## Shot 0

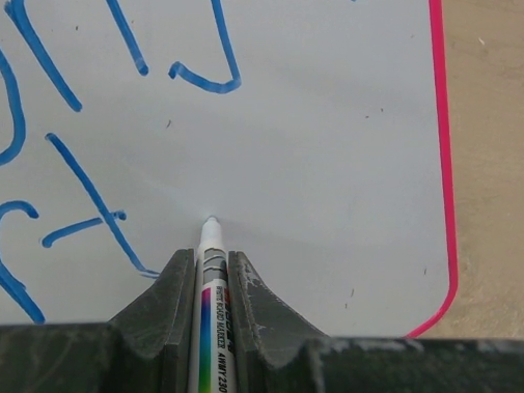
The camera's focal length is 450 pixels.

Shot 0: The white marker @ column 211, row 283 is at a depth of 4.7 inches.
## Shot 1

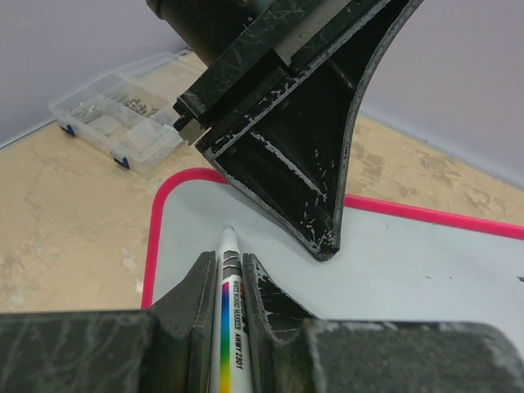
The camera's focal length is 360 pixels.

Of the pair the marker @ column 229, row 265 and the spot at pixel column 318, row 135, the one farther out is the spot at pixel column 318, row 135.
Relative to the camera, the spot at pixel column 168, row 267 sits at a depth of 6.5 inches.
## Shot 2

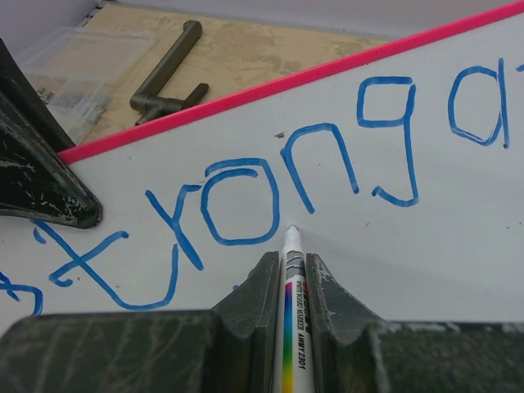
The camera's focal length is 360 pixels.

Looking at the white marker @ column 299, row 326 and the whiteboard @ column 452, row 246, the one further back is the whiteboard.
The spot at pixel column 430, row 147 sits 6.9 inches from the camera.
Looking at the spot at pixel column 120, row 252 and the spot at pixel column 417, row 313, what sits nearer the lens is the spot at pixel column 120, row 252.
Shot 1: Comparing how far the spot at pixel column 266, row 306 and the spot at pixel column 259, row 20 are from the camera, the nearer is the spot at pixel column 266, row 306.
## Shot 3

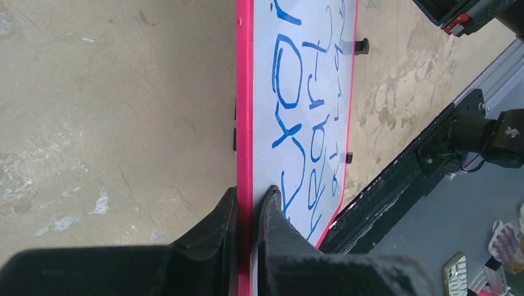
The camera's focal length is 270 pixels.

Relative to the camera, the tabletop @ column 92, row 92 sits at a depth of 9.7 inches.
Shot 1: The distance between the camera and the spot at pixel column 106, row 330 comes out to 1.2 inches.
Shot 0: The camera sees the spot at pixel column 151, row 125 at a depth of 5.9 inches.
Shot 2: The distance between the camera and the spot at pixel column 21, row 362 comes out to 1.3 inches.
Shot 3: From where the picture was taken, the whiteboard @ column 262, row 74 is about 4.7 inches away.
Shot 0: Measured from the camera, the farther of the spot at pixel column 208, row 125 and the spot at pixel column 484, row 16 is the spot at pixel column 484, row 16.
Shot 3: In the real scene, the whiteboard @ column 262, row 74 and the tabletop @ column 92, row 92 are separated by 8.2 inches, point to point.
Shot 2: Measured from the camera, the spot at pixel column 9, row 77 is 5.8 inches away.
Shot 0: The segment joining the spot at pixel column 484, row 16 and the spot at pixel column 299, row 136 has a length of 13.7 inches.
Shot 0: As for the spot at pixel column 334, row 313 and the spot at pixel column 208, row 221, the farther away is the spot at pixel column 334, row 313.
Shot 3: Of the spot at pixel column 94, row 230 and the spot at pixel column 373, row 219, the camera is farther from the spot at pixel column 373, row 219.
